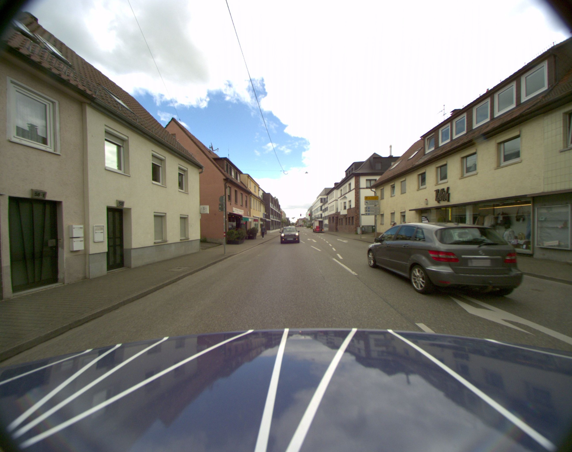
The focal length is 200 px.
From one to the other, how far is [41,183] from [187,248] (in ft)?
21.6

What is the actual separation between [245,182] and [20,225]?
21.3m

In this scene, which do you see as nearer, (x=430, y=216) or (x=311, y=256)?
(x=311, y=256)

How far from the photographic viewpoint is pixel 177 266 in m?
8.47

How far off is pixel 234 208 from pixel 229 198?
1220 millimetres

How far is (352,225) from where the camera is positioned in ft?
106

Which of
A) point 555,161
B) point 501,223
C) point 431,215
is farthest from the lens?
point 431,215

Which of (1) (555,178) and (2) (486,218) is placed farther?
(2) (486,218)

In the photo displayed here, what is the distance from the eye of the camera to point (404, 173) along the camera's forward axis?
16.6 meters

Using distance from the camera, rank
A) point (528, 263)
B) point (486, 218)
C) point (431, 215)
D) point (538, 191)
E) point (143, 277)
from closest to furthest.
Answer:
1. point (528, 263)
2. point (143, 277)
3. point (538, 191)
4. point (486, 218)
5. point (431, 215)

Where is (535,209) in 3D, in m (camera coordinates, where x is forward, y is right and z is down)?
(8.03, 9.94, -0.76)

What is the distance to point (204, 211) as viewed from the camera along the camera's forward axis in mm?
12412

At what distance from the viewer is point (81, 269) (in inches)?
225

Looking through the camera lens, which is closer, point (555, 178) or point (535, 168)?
point (555, 178)

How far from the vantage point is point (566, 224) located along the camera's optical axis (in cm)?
712

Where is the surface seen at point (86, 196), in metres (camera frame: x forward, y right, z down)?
(5.78, -5.76, -0.90)

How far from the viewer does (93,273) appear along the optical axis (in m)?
5.91

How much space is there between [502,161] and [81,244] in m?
16.8

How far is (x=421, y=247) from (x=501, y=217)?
9.76 meters

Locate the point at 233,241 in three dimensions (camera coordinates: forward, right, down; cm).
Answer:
(1737, -463, 113)

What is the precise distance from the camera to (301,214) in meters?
74.1

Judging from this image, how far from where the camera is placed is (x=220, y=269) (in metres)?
8.29

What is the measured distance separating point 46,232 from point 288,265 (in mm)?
7233
